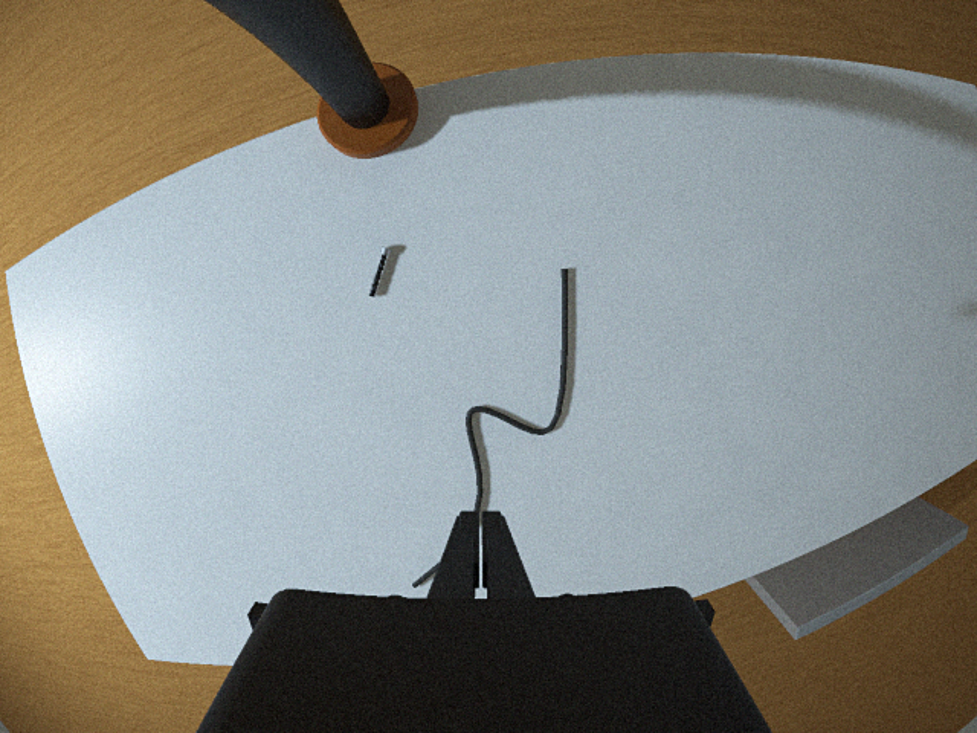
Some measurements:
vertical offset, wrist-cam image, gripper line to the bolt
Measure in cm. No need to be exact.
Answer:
up 8 cm
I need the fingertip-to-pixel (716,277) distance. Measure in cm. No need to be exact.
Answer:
about 37 cm
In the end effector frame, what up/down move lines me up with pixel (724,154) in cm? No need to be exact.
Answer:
up 20 cm
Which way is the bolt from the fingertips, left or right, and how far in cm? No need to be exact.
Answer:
left 9 cm
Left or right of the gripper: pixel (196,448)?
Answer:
left
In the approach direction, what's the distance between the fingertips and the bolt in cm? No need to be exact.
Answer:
about 28 cm
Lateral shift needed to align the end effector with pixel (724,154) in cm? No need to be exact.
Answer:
right 24 cm
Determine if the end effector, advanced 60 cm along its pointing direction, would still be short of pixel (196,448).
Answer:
no
